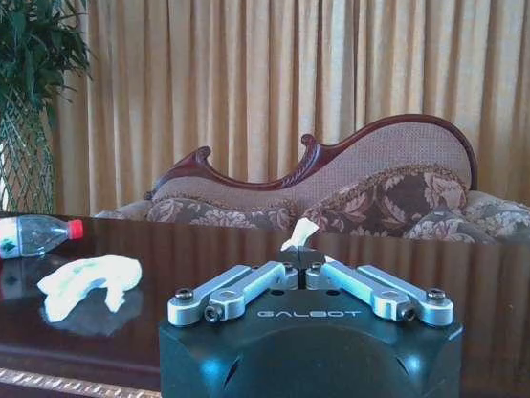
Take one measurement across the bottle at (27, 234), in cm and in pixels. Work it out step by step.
Physical span ≈ 6.3 cm
Opposite edges: (26, 215), (30, 255)
Span in pixels = √((30 - 26)² + (255 - 215)²) = 40 px
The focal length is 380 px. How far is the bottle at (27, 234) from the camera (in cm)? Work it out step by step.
Depth = focal length · physical span / span in pixels = 380 · 6.3 / 40 = 59.9 cm
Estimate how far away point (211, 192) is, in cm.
193.7
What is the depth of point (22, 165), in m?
2.12
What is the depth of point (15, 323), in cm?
39.9
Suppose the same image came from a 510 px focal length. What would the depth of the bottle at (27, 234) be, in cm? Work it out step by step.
Depth = focal length · physical span / span in pixels = 510 · 6.3 / 40 = 80.3 cm
